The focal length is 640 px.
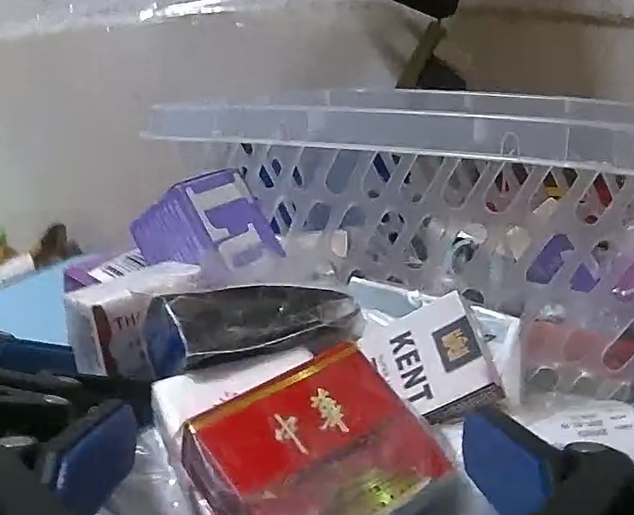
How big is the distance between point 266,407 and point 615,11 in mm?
1014

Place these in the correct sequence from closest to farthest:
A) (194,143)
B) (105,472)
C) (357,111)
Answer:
1. (105,472)
2. (357,111)
3. (194,143)

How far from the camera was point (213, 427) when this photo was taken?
14.0cm

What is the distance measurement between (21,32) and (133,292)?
1.01 metres

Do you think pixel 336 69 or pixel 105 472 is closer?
pixel 105 472

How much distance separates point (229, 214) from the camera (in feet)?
0.82

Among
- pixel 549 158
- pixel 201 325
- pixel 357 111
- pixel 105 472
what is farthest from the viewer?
pixel 357 111

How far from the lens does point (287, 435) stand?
0.15m

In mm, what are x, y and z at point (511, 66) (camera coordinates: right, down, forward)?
(312, -306, 957)

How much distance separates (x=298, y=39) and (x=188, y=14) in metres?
0.19

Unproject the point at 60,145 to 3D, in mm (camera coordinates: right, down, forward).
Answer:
(-454, -199, 1054)

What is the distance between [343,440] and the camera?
5.97 inches

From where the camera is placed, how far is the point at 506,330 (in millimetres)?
206

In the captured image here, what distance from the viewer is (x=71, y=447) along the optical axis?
9.7 centimetres

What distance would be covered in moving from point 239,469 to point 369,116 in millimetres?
135

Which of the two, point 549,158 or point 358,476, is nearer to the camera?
point 358,476

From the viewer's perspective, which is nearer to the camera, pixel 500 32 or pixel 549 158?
pixel 549 158

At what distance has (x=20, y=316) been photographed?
1.256ft

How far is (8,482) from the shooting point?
0.08 m

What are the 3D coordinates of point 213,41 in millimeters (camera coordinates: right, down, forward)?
(-167, -351, 984)

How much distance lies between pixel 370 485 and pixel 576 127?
0.12 metres

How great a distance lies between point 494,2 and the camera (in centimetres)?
93.1

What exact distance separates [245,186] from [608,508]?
0.683ft
